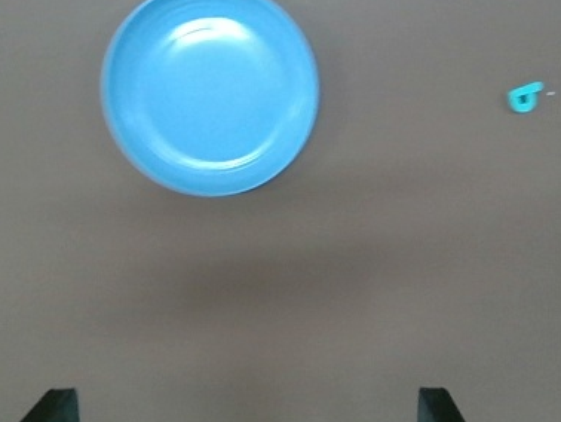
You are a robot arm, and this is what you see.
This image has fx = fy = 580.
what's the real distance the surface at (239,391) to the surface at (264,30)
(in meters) roughly 0.386 m
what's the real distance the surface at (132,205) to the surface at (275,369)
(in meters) roughly 0.235 m
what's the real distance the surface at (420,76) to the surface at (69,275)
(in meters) roughly 0.411 m
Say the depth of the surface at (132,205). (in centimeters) Its depth is about 58.4 cm.
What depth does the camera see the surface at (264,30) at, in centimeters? Looks like 52.8 cm.
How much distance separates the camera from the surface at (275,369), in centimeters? Estimated at 63.9 cm.
